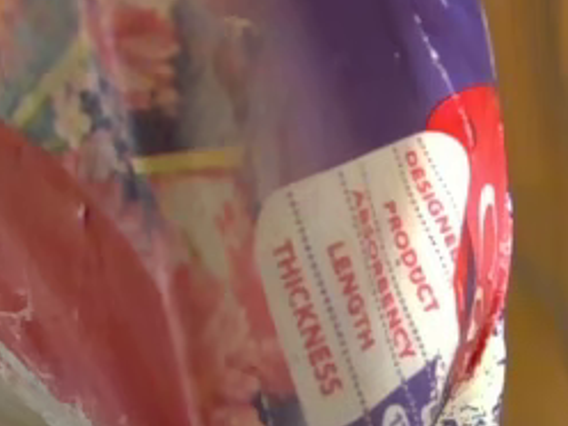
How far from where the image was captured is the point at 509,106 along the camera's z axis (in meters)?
0.16

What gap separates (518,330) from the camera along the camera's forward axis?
0.539 ft

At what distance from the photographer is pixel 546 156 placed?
0.514ft

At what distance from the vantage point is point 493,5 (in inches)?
6.18

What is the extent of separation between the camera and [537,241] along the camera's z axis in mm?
160

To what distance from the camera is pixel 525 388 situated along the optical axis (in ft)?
0.54
